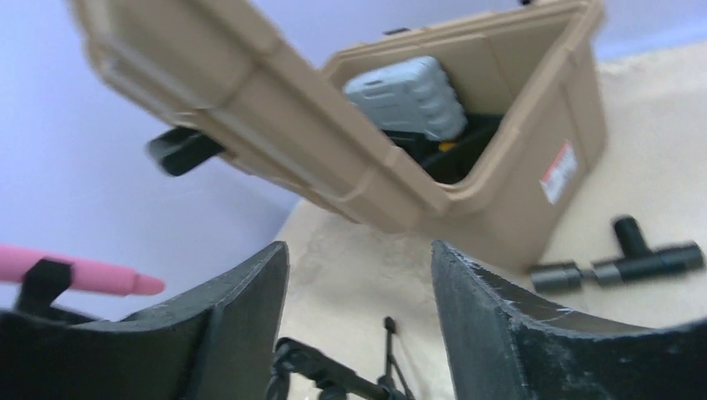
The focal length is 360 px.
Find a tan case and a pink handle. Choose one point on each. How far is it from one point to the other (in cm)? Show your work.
Tan case: pixel (195, 57), depth: about 14.8 cm
Pink handle: pixel (99, 277), depth: about 36.4 cm
Difference across the image: about 23.8 cm
Depth difference = 36.4 - 14.8 = 21.6 cm
Straight-line distance = sqrt(difference across the image^2 + depth difference^2) = sqrt(23.8^2 + 21.6^2) = 32.1 cm
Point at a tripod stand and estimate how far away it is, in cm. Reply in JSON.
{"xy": [300, 360], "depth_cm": 24.2}
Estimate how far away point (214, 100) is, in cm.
16.5
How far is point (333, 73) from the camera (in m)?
0.63
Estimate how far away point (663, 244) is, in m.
0.32
